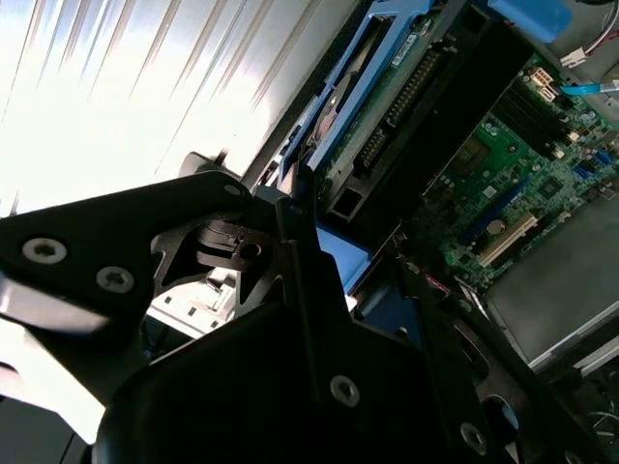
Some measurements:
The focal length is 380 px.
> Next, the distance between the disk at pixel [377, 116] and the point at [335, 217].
about 0.037 m
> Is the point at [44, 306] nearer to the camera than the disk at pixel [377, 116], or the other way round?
the point at [44, 306]
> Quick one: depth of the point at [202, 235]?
about 0.103 m
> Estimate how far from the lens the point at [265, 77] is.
about 0.417 m
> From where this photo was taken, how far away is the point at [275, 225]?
about 0.111 m
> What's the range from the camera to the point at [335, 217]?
about 0.133 m
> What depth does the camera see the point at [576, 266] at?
about 0.417 m
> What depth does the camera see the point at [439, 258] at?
about 0.415 m
